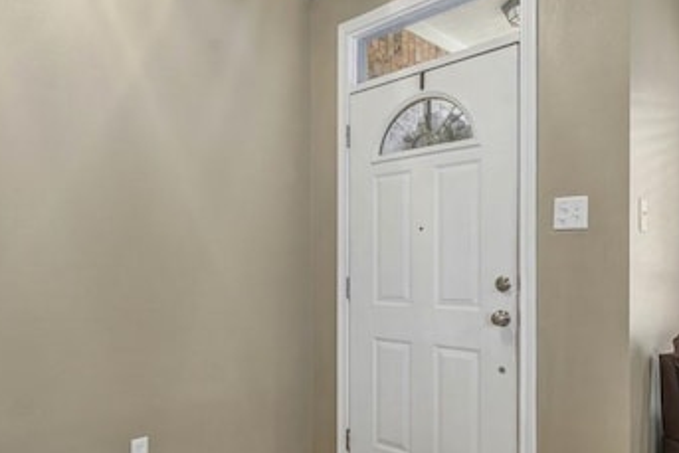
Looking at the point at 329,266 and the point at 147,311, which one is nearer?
the point at 147,311

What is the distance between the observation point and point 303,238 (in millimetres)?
3120

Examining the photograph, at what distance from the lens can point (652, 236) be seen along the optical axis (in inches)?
88.2

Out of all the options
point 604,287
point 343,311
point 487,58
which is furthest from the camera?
point 343,311

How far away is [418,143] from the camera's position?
8.99ft

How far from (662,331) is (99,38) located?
2584mm

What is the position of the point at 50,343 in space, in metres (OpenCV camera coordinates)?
(-1.12, 0.46, 2.10)

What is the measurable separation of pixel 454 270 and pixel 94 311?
5.10 feet

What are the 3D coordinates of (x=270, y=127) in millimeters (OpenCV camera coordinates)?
(-367, -501, 2969)

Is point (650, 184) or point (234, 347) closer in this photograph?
point (650, 184)

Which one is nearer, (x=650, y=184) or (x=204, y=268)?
(x=650, y=184)

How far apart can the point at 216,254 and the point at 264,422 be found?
920 millimetres

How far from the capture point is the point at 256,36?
295cm

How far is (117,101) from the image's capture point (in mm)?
2370

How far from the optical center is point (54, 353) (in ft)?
6.90

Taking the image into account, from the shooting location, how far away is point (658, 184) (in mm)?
2300

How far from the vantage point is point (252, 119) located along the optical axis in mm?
2882

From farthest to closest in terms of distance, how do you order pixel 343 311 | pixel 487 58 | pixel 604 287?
pixel 343 311
pixel 487 58
pixel 604 287

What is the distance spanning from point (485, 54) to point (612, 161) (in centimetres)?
72

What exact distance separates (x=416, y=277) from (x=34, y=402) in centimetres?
171

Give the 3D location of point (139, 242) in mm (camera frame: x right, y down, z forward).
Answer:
(-866, 75, 2398)

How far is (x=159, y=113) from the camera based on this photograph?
2507mm

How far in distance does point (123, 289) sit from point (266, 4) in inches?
64.9
